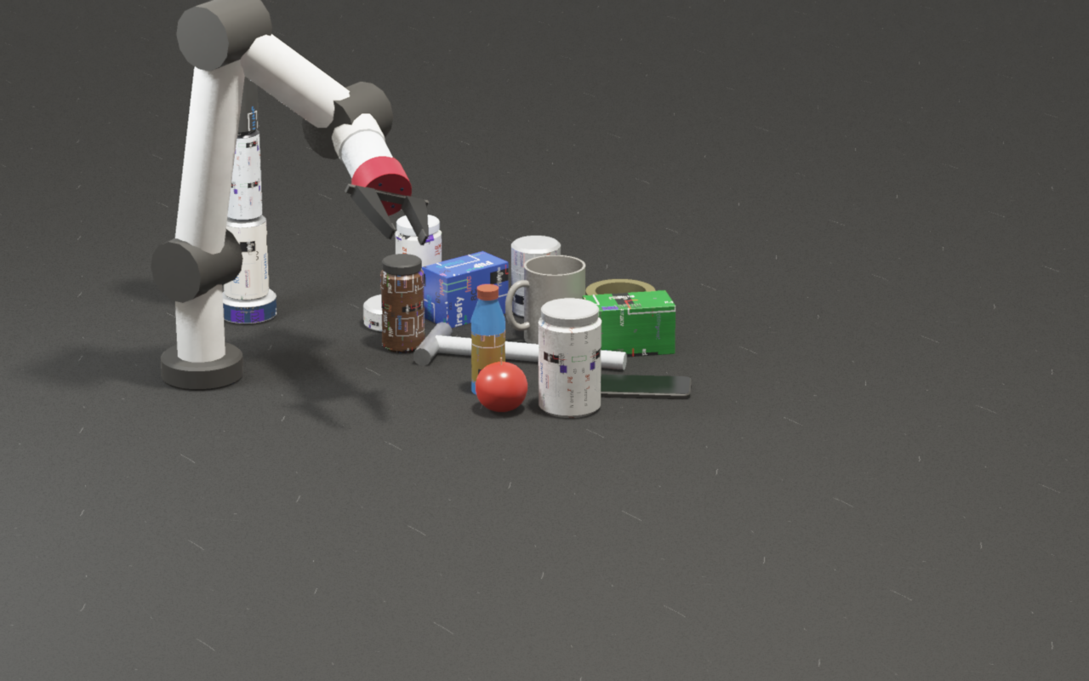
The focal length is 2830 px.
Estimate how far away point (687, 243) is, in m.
4.58
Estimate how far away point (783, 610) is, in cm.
333.4
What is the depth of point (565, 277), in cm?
410.2
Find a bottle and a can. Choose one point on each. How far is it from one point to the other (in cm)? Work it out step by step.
Bottle: at (487, 331), depth ~ 393.0 cm
Can: at (246, 180), depth ~ 416.5 cm
Difference in the image plane ~ 42.3 cm
Depth difference = 416.5 - 393.0 = 23.5 cm
Distance = sqrt(difference in the image plane**2 + depth difference**2) = sqrt(42.3**2 + 23.5**2) = 48.4 cm
